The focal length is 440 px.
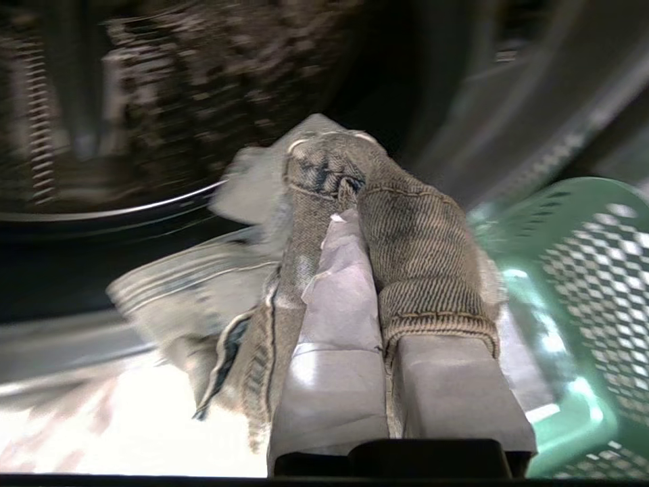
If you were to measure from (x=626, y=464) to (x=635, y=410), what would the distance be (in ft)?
0.276

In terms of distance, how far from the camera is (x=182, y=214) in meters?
0.410

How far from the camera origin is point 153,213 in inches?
16.25

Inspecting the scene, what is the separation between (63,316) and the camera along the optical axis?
38.2 cm

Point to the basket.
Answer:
(613, 304)

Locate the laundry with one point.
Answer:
[417, 244]

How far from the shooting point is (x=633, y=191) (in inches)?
17.51

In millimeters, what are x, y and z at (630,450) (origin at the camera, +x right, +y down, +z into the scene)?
(402, 272, 558)

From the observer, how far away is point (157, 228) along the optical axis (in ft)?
1.349

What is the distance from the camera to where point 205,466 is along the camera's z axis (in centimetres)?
70.4

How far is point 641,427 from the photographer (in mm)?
576

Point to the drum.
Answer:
[72, 101]

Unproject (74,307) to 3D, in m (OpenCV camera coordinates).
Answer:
(-0.214, 0.055, 0.382)

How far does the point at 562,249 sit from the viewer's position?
0.600m
